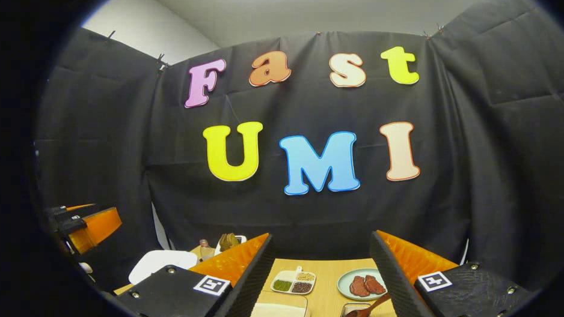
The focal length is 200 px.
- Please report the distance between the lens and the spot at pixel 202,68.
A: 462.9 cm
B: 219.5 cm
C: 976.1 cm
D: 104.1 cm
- D
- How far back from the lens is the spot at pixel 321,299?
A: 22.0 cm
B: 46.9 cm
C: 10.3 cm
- B
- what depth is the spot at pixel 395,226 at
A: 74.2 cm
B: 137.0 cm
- A
